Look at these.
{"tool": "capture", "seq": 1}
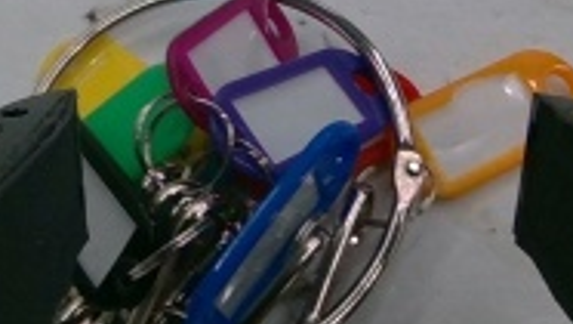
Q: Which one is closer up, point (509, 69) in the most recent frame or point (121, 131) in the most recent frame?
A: Point (121, 131) in the most recent frame.
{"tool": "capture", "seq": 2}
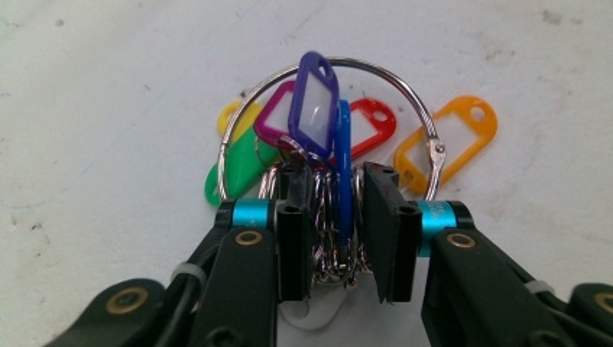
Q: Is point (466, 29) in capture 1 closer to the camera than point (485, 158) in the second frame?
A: No.
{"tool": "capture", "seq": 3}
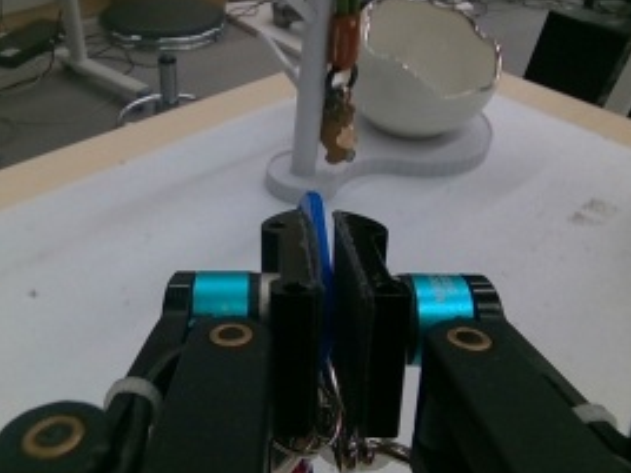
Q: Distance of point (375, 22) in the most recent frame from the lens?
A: Around 44.6 cm.
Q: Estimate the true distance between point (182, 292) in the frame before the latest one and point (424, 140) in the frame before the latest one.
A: Around 10.6 cm.
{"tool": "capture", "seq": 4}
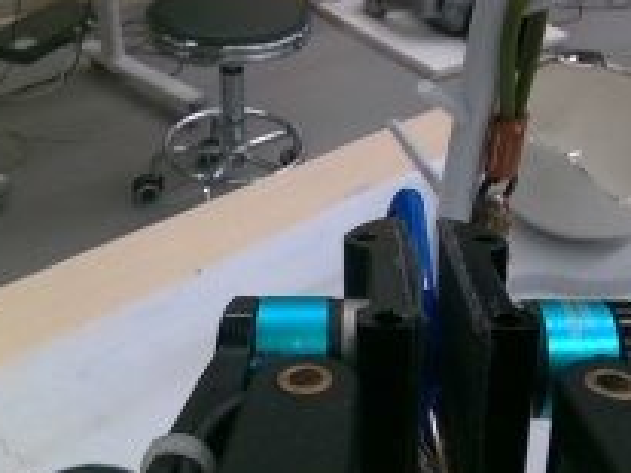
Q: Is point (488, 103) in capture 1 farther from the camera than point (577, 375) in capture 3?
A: No.
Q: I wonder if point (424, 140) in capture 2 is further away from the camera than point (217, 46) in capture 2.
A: No.
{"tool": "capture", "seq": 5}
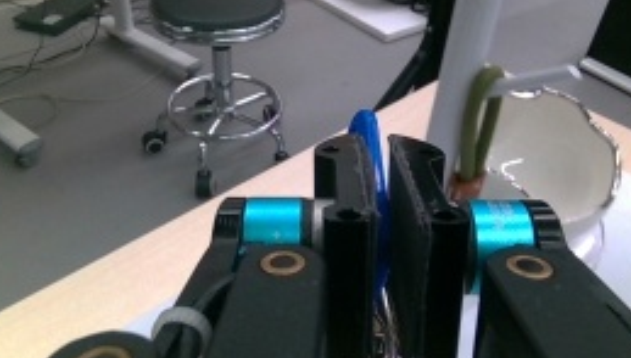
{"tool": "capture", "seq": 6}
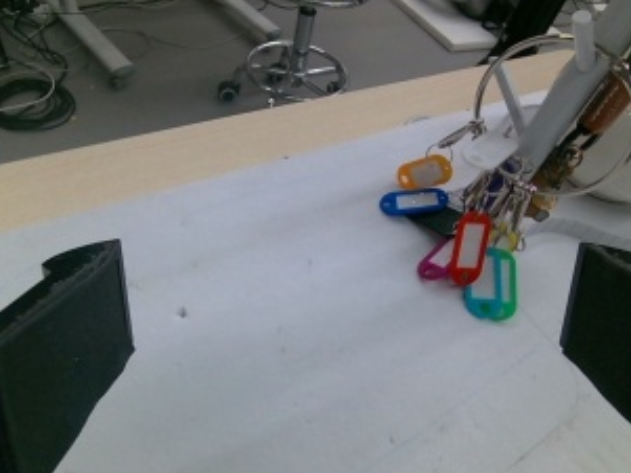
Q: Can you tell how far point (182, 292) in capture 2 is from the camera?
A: Around 6.1 cm.
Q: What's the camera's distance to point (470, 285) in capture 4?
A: Around 8.9 cm.
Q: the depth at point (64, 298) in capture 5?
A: Around 39.0 cm.
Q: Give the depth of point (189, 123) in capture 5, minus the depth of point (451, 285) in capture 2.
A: 148.0 cm.
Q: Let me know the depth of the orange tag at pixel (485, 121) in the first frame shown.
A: Around 14.9 cm.
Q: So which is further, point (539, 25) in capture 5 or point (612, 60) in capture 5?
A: Point (539, 25) in capture 5.
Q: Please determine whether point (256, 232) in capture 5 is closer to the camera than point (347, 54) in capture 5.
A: Yes.
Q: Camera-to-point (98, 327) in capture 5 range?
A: Around 36.4 cm.
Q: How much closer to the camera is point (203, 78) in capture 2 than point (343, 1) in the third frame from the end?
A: 239.2 cm.
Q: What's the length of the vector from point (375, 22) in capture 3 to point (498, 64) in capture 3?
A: Around 11.1 cm.
